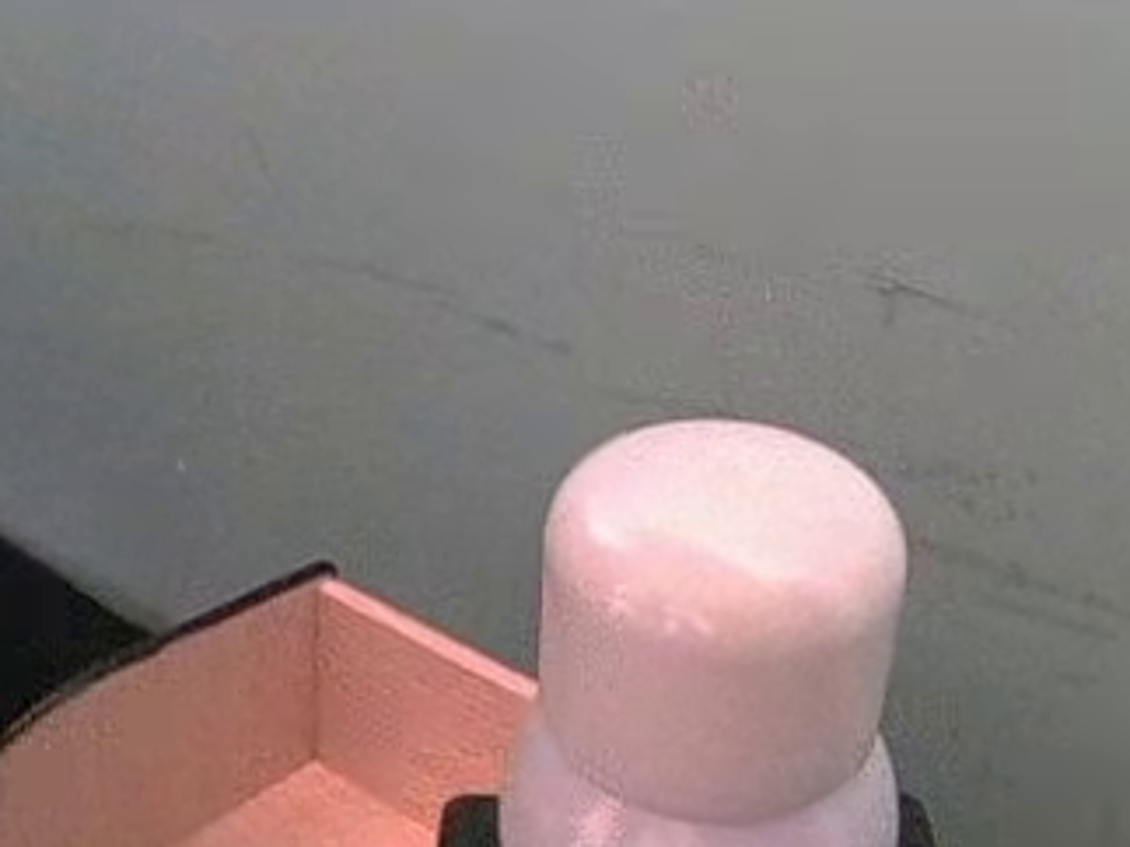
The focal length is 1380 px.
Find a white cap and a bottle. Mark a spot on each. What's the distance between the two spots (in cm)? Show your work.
White cap: pixel (722, 572), depth ≈ 11.6 cm
Bottle: pixel (701, 796), depth ≈ 12.3 cm
Offset across the image ≈ 2.1 cm
Depth offset = 12.3 - 11.6 = 0.7 cm
Straight-line distance = sqrt(offset across the image^2 + depth offset^2) = sqrt(2.1^2 + 0.7^2) = 2.2 cm
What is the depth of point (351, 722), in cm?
34.6
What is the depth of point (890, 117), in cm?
30.7
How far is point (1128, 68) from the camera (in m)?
0.27
